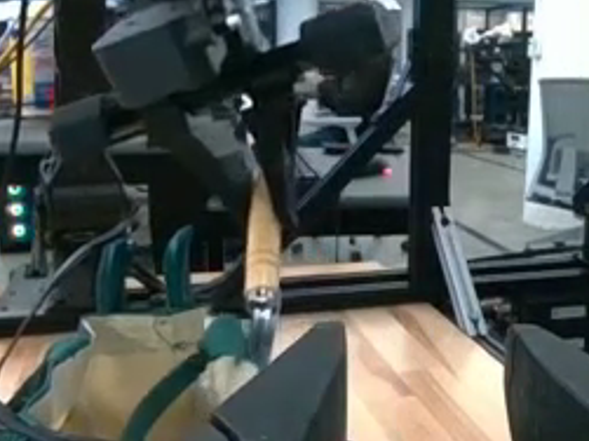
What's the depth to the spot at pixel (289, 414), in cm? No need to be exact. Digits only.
8

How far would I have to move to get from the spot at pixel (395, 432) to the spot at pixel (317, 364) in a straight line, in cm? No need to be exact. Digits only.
36

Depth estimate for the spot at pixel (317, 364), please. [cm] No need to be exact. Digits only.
9

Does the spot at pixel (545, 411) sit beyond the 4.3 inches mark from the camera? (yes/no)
No

